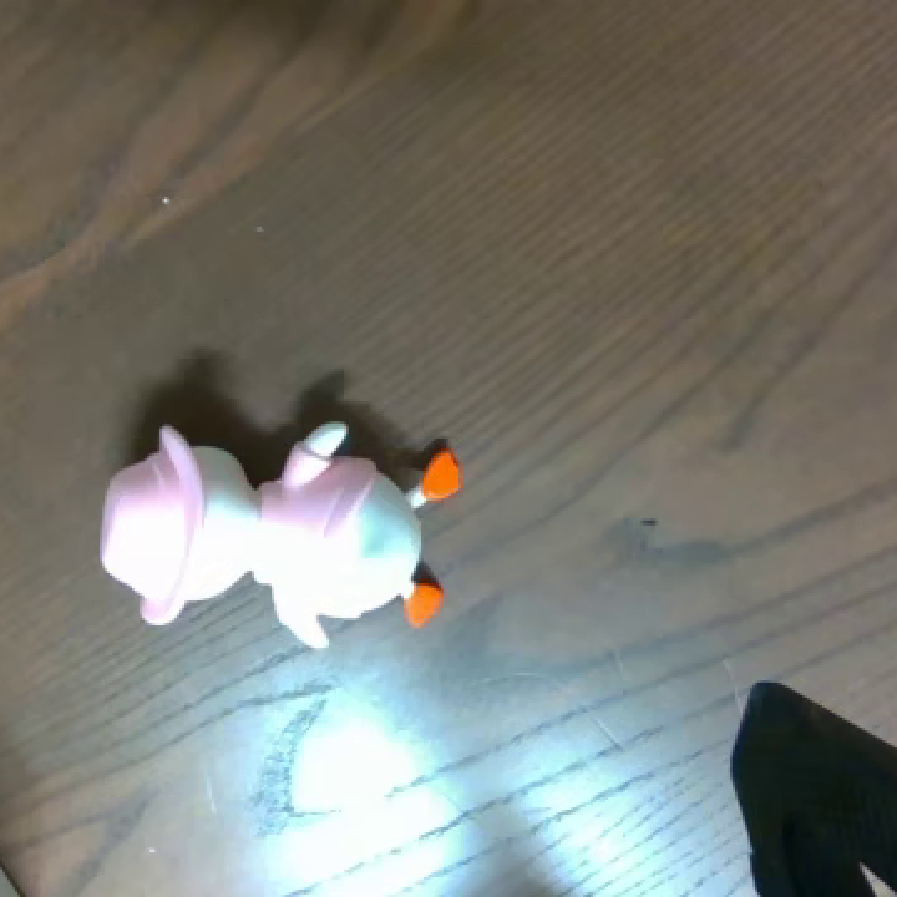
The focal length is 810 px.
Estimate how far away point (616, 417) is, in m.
0.29
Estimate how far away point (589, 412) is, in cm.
29.4
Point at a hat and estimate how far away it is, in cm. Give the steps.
Position in the image: (153, 519)
Opposite edges: (136, 589), (172, 429)
Apparent span = sqrt((172 - 136)^2 + (589 - 429)^2) = 164 px
Real span ≈ 5.3 cm
Distance = focal length * real span / apparent span = 810 * 5.3 / 164 = 26.2 cm
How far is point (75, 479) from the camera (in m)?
0.30
